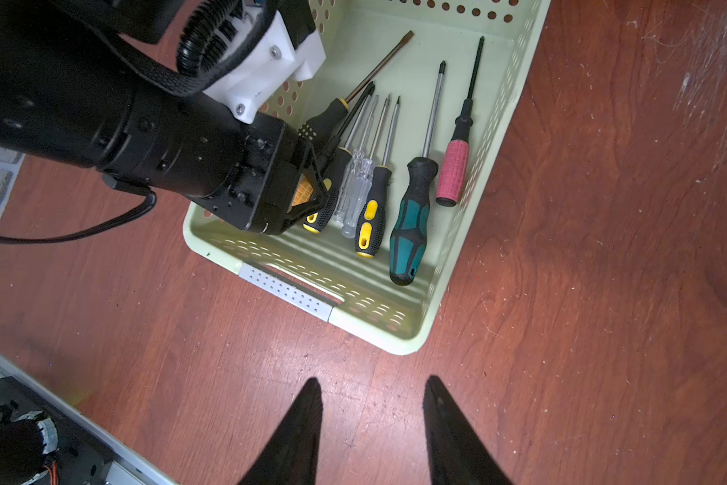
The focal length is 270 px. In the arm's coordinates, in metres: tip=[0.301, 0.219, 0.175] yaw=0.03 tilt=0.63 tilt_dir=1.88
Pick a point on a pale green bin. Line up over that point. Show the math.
Pale green bin: at (378, 319)
Going straight down, the gripper lands at: (405, 345)
Gap right in the picture ≈ -0.022 m
Gap up in the picture ≈ 0.013 m
Picture right, in the arm's axes = (cos(yaw), sin(yaw)) = (cos(0.03), sin(0.03)) = (1.000, 0.030)
Picture up, in the arm's axes = (-sin(yaw), cos(yaw)) = (-0.030, 1.000)
Move = gap right × picture right + gap up × picture up = -0.022 × (1.000, 0.030) + 0.013 × (-0.030, 1.000) = (-0.022, 0.012) m
New position = tip + move = (0.301, 0.219) + (-0.022, 0.012) = (0.279, 0.231) m
Length of the move = √((-0.022)² + 0.012²) = 0.025 m
Lined up before moving (within 0.02 m)? 0.025 ≥ 0.02, so no
